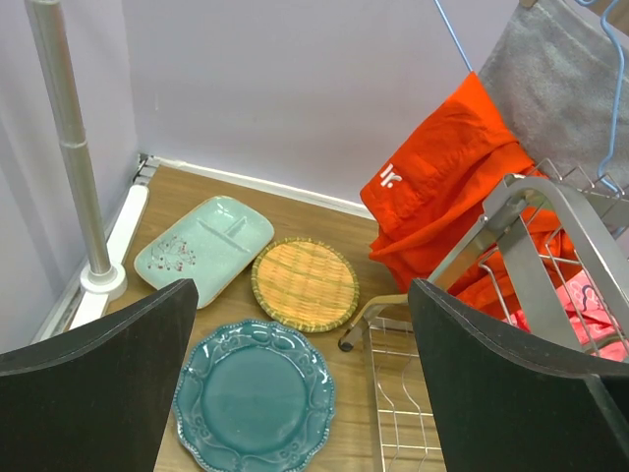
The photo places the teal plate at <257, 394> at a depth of 50.4 cm.
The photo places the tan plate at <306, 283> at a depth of 63.5 cm.
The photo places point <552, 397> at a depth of 6.0 cm.
